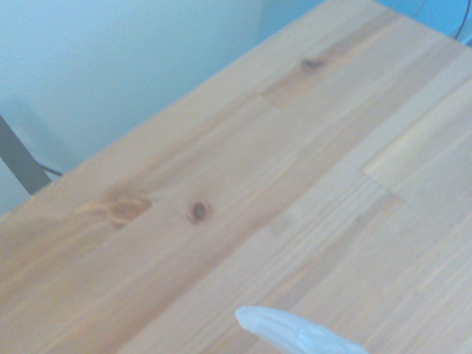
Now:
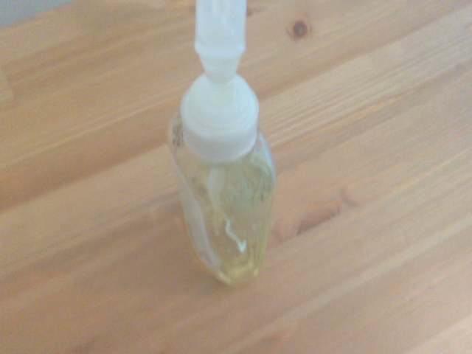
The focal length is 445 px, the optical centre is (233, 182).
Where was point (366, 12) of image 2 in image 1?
[261, 179]
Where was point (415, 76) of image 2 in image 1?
[318, 239]
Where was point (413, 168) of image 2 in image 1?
out of view
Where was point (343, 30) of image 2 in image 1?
[242, 204]
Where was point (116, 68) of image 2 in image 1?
[18, 299]
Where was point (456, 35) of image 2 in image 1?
[353, 185]
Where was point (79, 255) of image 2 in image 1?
out of view
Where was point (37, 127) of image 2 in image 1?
out of view
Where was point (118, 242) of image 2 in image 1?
out of view
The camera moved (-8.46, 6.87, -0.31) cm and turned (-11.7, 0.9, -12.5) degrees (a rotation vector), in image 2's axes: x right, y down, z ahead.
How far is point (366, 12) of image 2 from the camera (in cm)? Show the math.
Same point in image 1: (261, 179)
Lens distortion: small
With the camera's turn undone = (261, 179) rotated by (11.7, -0.9, 12.5) degrees = (265, 93)
Parallax in x = 265 - 366 = -101 px
Pixels from centre = 265 - 233 = 32 px
Depth = (focal length * move right - pixels from centre * move ahead) / parallax = (445 * (-8.46) - 32 * (-0.31)) / (-101) = (-3764.7 - (-9.92)) / (-101) = -3754.78 / (-101) = 37.2 cm
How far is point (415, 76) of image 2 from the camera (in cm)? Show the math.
Same point in image 1: (318, 239)
Lens distortion: small
With the camera's turn undone = (318, 239) rotated by (11.7, -0.9, 12.5) degrees = (306, 165)
Parallax in x = 306 - 415 = -109 px
Pixels from centre = 306 - 233 = 73 px
Depth = (focal length * move right - pixels from centre * move ahead) / parallax = (445 * (-8.46) - 73 * (-0.31)) / (-109) = (-3764.7 - (-22.63)) / (-109) = -3742.07 / (-109) = 34.3 cm
